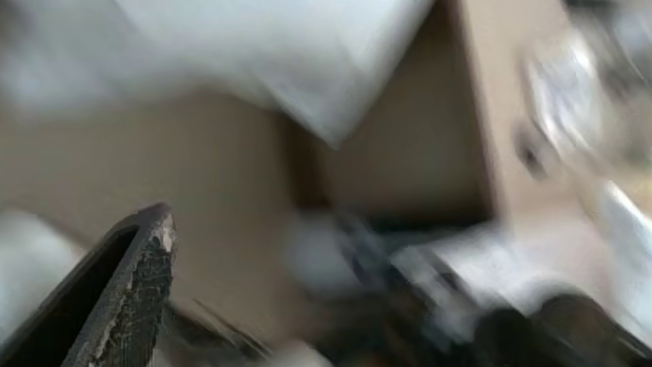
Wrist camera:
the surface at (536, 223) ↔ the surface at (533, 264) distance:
10 cm
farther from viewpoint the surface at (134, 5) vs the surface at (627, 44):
the surface at (627, 44)
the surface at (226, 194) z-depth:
121 cm
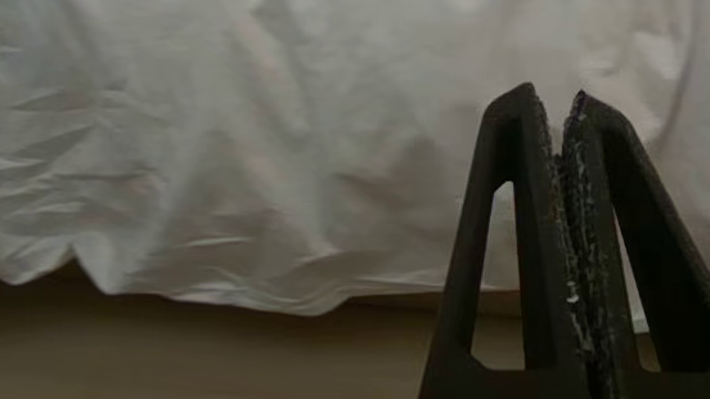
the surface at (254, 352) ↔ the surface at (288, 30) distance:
50 cm
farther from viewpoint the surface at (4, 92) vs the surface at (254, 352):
the surface at (254, 352)
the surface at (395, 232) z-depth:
66 cm
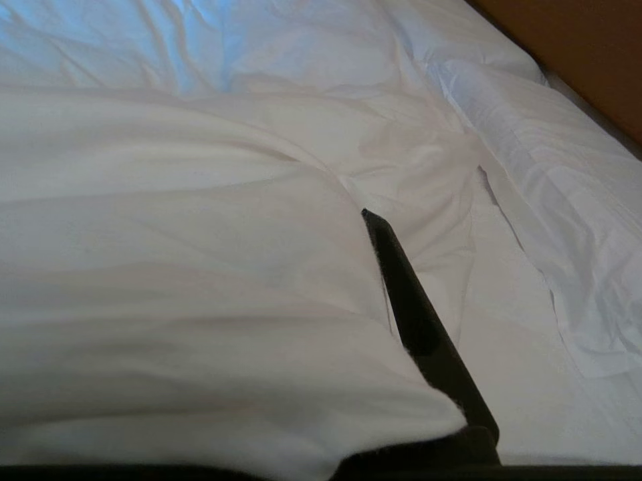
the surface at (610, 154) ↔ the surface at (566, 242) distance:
35 cm
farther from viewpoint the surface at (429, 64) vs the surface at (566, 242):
the surface at (429, 64)
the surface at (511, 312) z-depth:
58 cm
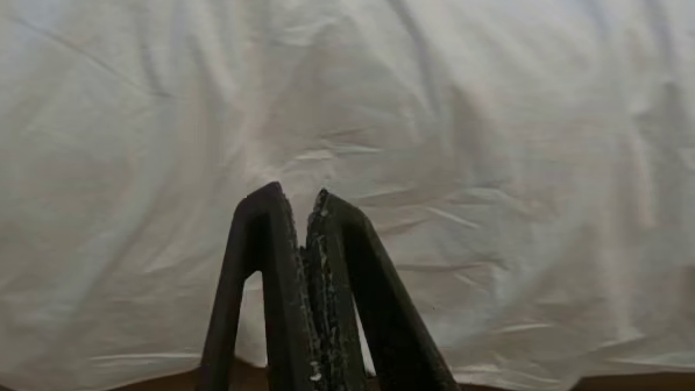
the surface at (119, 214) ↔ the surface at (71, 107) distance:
10 cm
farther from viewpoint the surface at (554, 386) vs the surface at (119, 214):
the surface at (554, 386)
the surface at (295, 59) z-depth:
59 cm
